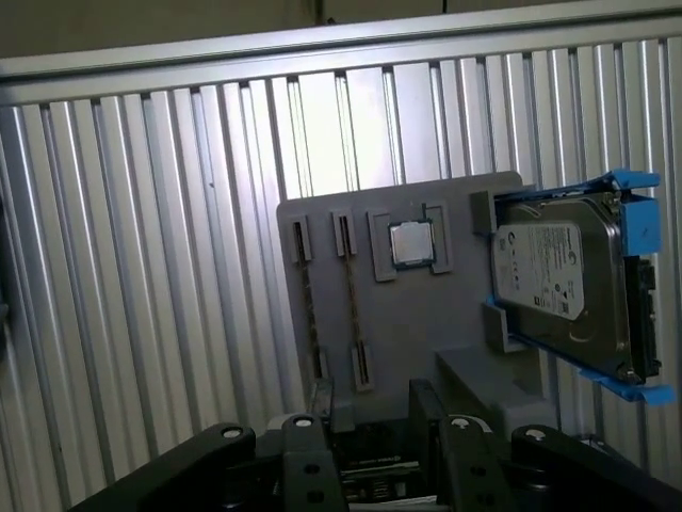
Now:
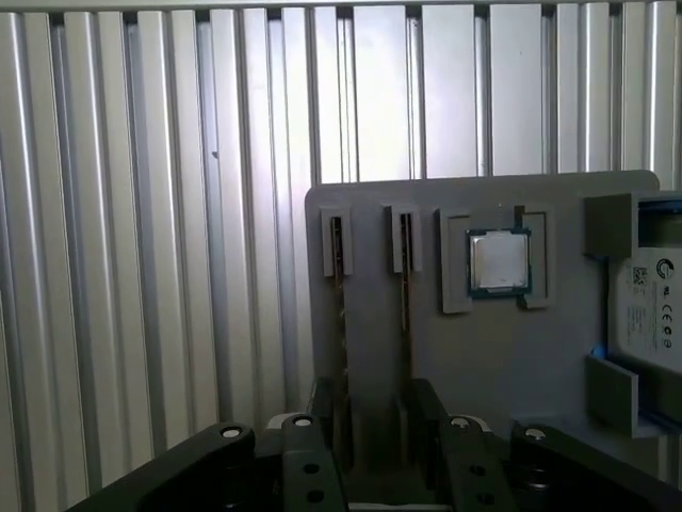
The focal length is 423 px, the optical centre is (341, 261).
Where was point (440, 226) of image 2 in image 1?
[369, 222]
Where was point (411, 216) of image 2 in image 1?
[346, 217]
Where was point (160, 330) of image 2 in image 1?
[184, 310]
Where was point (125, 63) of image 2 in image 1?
[144, 128]
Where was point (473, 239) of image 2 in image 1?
[392, 229]
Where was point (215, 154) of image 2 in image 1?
[212, 184]
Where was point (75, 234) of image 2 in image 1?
[120, 249]
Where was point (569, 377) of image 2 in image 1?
[472, 319]
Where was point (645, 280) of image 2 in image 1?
[505, 247]
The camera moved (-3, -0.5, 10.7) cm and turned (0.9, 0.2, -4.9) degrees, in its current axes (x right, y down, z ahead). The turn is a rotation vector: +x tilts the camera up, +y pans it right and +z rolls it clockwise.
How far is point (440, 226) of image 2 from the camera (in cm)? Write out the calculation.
Same point in image 1: (369, 222)
Lens distortion: small
With the camera's turn undone = (369, 222) rotated by (-0.9, -0.2, 4.9) degrees = (370, 231)
Disparity in x = 370 − 440 = -70 px
Pixels from centre = 370 − 341 = 29 px
Depth = (focal length × move right − pixels from centre × move ahead) / disparity = (423 × (-3) − 29 × 10.7) / (-70) = (-1269 − 310.3) / (-70) = -1579.3 / (-70) = 22.6 cm
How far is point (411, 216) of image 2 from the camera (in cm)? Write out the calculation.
Same point in image 1: (346, 217)
Lens distortion: small
With the camera's turn undone = (346, 217) rotated by (-0.9, -0.2, 4.9) degrees = (348, 224)
Disparity in x = 348 − 411 = -63 px
Pixels from centre = 348 − 341 = 7 px
Depth = (focal length × move right − pixels from centre × move ahead) / disparity = (423 × (-3) − 7 × 10.7) / (-63) = (-1269 − 74.9) / (-63) = -1343.9 / (-63) = 21.3 cm
